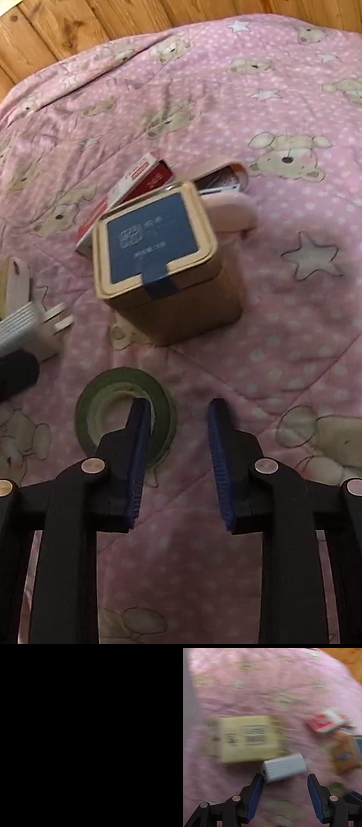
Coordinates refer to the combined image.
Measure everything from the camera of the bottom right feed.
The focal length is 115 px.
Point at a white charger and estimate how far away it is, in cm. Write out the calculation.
Location: (284, 769)
Edges: (281, 757), (286, 778)
Size in pixels = √((286 − 281)² + (778 − 757)²) = 22 px
Actual size ≈ 2.2 cm
Depth = focal length × actual size / size in pixels = 115 × 2.2 / 22 = 11.5 cm
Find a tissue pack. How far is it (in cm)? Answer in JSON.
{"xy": [246, 739], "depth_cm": 11.2}
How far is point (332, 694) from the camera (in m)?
0.25
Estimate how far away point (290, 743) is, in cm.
15.5
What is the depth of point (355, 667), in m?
0.34
